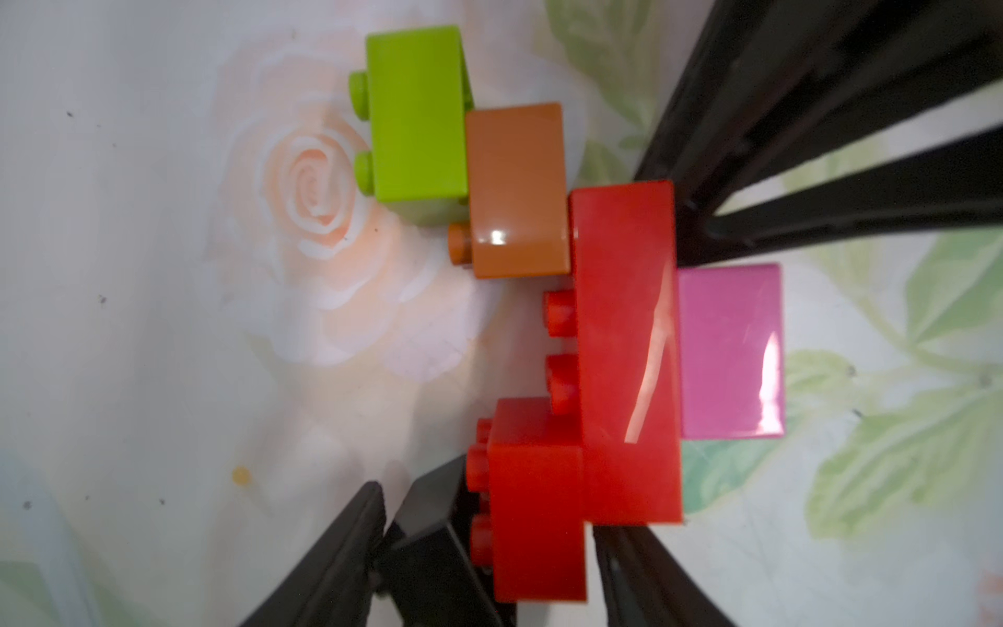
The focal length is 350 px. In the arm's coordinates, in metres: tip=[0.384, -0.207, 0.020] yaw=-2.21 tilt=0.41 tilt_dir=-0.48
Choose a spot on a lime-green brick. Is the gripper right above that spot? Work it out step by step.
Lime-green brick: at (415, 118)
Going straight down, the gripper lands at: (491, 502)
Error right in the image: about -0.015 m
Error up in the image: about 0.090 m
Image right, in the arm's axes = (cos(yaw), sin(yaw)) = (cos(-2.21), sin(-2.21)) = (-0.597, -0.803)
Image up, in the arm's axes = (-sin(yaw), cos(yaw)) = (0.803, -0.597)
Move = error right * image right + error up * image up = -0.015 * (-0.597, -0.803) + 0.090 * (0.803, -0.597) = (0.081, -0.042) m
Target = tip + move = (0.384, -0.207) + (0.081, -0.042) = (0.465, -0.249) m
Distance to move = sqrt(0.081^2 + (-0.042)^2) = 0.091 m
Lined up (within 0.02 m)? 0.091 >= 0.02, so no
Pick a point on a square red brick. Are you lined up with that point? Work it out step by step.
Square red brick: at (535, 500)
Going straight down, the gripper lands at: (491, 502)
Error right in the image: about 0.011 m
Error up in the image: about 0.015 m
Image right, in the arm's axes = (cos(yaw), sin(yaw)) = (cos(-2.21), sin(-2.21)) = (-0.597, -0.803)
Image up, in the arm's axes = (-sin(yaw), cos(yaw)) = (0.803, -0.597)
Move = error right * image right + error up * image up = 0.011 * (-0.597, -0.803) + 0.015 * (0.803, -0.597) = (0.005, -0.018) m
Target = tip + move = (0.384, -0.207) + (0.005, -0.018) = (0.389, -0.225) m
Distance to move = sqrt(0.005^2 + (-0.018)^2) = 0.019 m
Lined up (within 0.02 m)? 0.019 < 0.02, so yes
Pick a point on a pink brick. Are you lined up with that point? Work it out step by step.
Pink brick: at (731, 349)
Going straight down, the gripper lands at: (491, 502)
Error right in the image: about 0.051 m
Error up in the image: about 0.043 m
Image right, in the arm's axes = (cos(yaw), sin(yaw)) = (cos(-2.21), sin(-2.21)) = (-0.597, -0.803)
Image up, in the arm's axes = (-sin(yaw), cos(yaw)) = (0.803, -0.597)
Move = error right * image right + error up * image up = 0.051 * (-0.597, -0.803) + 0.043 * (0.803, -0.597) = (0.004, -0.067) m
Target = tip + move = (0.384, -0.207) + (0.004, -0.067) = (0.388, -0.274) m
Distance to move = sqrt(0.004^2 + (-0.067)^2) = 0.067 m
Lined up (within 0.02 m)? 0.067 >= 0.02, so no
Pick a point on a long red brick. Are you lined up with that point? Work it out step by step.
Long red brick: at (628, 352)
Going straight down, the gripper lands at: (491, 502)
Error right in the image: about 0.030 m
Error up in the image: about 0.042 m
Image right, in the arm's axes = (cos(yaw), sin(yaw)) = (cos(-2.21), sin(-2.21)) = (-0.597, -0.803)
Image up, in the arm's axes = (-sin(yaw), cos(yaw)) = (0.803, -0.597)
Move = error right * image right + error up * image up = 0.030 * (-0.597, -0.803) + 0.042 * (0.803, -0.597) = (0.016, -0.049) m
Target = tip + move = (0.384, -0.207) + (0.016, -0.049) = (0.400, -0.256) m
Distance to move = sqrt(0.016^2 + (-0.049)^2) = 0.052 m
Lined up (within 0.02 m)? 0.052 >= 0.02, so no
